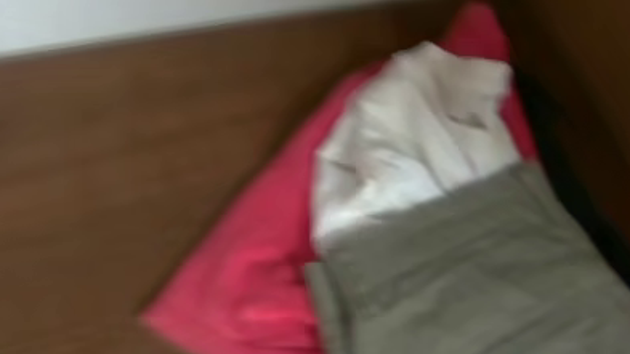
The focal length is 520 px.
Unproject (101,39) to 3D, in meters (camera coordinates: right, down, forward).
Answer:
(-0.181, -0.117, 0.425)

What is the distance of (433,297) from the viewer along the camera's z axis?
365mm

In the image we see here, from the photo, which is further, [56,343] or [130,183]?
[130,183]

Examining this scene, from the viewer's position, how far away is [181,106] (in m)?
0.422

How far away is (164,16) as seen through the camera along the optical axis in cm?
43.4

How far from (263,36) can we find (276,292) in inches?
9.58

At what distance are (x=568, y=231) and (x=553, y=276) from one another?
44mm

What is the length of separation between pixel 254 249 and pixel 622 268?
0.305 metres

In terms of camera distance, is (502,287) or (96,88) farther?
(96,88)

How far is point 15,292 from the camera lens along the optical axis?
322 millimetres

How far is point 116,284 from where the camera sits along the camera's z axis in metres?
0.343

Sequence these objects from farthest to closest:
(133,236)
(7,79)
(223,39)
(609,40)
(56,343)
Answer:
(609,40)
(223,39)
(7,79)
(133,236)
(56,343)

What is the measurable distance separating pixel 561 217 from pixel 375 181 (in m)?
0.154

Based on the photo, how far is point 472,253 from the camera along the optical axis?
0.390m

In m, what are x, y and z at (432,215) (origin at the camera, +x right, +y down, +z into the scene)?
(0.086, 0.029, 0.403)

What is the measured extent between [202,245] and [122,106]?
136 millimetres

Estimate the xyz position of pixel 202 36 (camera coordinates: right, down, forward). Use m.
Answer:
(-0.101, -0.126, 0.461)

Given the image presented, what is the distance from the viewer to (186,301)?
0.348m

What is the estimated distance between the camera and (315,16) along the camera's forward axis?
1.671 ft

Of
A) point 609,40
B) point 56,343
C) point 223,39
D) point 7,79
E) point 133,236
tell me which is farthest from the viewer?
point 609,40

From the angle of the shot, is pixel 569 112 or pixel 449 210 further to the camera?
pixel 569 112

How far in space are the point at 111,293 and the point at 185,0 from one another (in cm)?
24.7

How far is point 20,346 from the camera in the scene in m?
0.308
